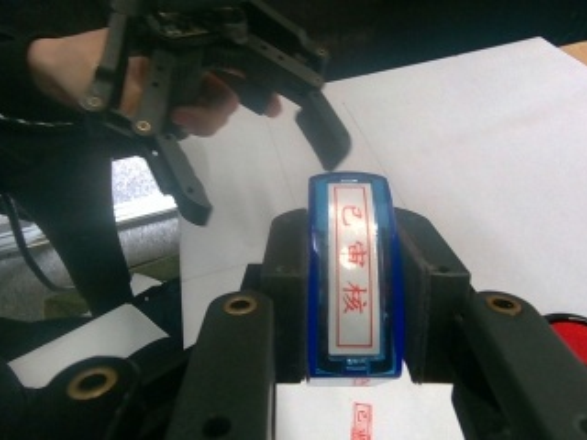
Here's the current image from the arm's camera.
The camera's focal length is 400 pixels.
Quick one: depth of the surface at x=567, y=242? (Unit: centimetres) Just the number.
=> 30.1
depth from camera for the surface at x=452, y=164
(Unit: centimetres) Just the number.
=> 37.6
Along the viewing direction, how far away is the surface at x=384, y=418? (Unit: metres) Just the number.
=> 0.235
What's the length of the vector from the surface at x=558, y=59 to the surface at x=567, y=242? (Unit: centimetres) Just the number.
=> 29.8
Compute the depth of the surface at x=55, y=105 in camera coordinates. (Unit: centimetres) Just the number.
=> 26.6
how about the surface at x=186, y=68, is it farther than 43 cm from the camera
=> nope
